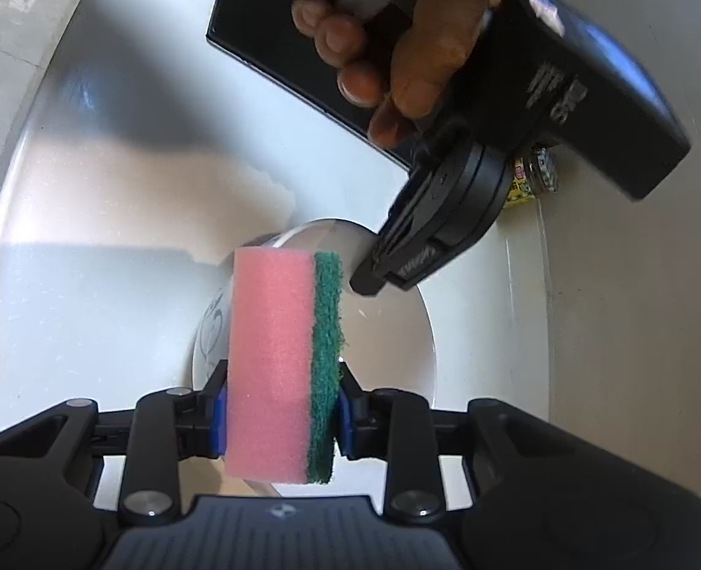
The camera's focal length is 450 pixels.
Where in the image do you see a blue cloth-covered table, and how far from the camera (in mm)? I can't tell, because I don't see any blue cloth-covered table.
Is a sponge in the frame? True or false? true
